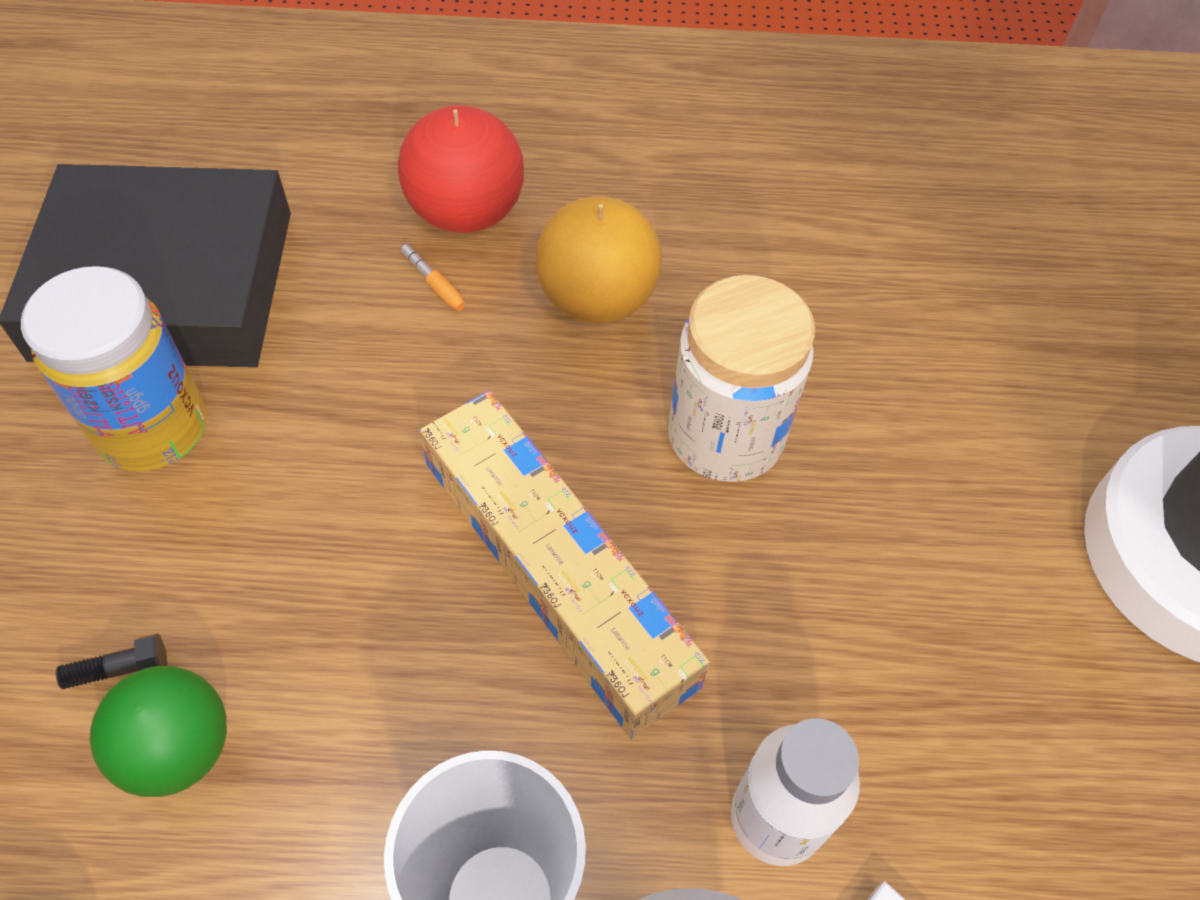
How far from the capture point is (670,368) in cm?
63.4

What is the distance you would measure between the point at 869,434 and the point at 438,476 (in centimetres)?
24.1

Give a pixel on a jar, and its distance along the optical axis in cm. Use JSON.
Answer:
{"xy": [114, 367], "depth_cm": 51.6}

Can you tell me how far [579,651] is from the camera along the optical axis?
0.52 metres

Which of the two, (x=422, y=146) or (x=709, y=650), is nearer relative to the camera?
(x=709, y=650)

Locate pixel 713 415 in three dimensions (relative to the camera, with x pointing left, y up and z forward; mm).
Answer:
(-56, 17, 541)

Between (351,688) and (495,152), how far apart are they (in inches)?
12.34

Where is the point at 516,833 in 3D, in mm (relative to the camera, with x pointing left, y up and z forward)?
(36, -165, 470)

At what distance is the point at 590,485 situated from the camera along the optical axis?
591 mm

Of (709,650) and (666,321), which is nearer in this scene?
(709,650)

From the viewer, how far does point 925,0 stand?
218.2 centimetres

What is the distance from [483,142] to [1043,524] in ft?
1.24

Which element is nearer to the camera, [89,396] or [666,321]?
[89,396]

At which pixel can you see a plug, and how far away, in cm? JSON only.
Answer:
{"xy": [435, 280], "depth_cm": 65.1}

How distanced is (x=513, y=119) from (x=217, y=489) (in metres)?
0.33

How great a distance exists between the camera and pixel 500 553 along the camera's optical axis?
55.1 cm

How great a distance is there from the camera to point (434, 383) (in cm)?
62.4

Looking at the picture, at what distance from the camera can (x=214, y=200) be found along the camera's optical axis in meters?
0.64

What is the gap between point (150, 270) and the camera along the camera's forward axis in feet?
2.01
